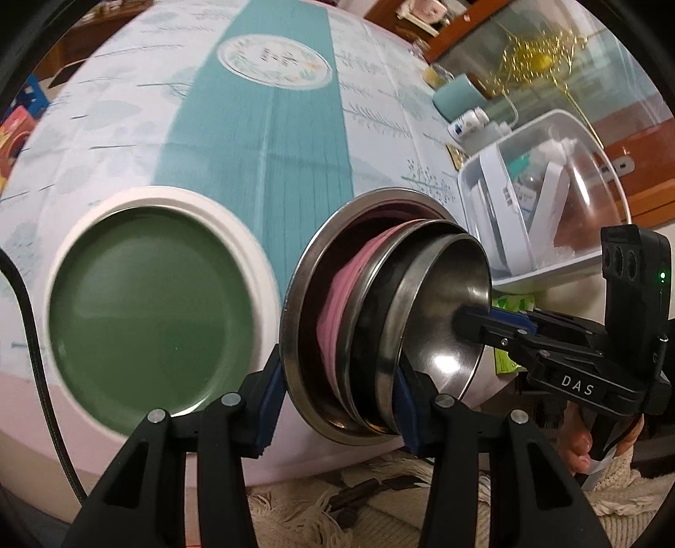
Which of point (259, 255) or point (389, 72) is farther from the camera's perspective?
point (389, 72)

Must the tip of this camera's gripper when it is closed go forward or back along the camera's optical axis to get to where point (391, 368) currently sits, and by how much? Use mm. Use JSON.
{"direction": "back", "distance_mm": 37}

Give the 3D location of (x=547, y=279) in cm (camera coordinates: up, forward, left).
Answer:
(1.0, 29.3, -31.5)

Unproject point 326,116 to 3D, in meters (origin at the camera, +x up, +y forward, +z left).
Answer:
(0.243, 0.315, 0.014)

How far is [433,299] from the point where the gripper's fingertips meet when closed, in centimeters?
6.9

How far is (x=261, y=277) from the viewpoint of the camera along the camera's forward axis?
21.2 cm

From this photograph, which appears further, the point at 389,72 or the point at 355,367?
the point at 389,72

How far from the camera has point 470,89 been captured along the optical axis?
407mm

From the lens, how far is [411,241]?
0.105 meters

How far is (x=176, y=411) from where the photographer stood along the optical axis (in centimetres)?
16.4

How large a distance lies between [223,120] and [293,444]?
359 mm

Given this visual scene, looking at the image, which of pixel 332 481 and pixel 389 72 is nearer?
pixel 332 481

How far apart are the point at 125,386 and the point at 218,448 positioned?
0.566 ft

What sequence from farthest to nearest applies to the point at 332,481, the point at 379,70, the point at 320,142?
1. the point at 379,70
2. the point at 320,142
3. the point at 332,481

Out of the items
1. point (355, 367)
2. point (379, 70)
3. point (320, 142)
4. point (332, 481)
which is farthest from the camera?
point (379, 70)

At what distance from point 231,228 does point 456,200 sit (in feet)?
1.260

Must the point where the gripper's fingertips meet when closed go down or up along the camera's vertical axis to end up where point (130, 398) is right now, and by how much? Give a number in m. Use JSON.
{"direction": "down", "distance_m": 0.057}

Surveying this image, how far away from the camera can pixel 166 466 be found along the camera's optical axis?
0.048 m

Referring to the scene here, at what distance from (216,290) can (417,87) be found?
0.663 metres

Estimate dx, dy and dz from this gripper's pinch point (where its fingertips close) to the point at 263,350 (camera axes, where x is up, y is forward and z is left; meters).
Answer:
(-0.017, 0.069, 0.059)

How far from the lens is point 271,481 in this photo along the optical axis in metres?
0.190

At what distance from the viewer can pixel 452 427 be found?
62 millimetres

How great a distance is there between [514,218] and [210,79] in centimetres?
47.7

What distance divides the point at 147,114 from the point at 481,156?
0.508m

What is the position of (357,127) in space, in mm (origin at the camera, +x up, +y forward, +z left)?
(239, 338, -31)

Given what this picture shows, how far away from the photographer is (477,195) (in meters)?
0.384

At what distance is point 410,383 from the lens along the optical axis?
0.087 metres
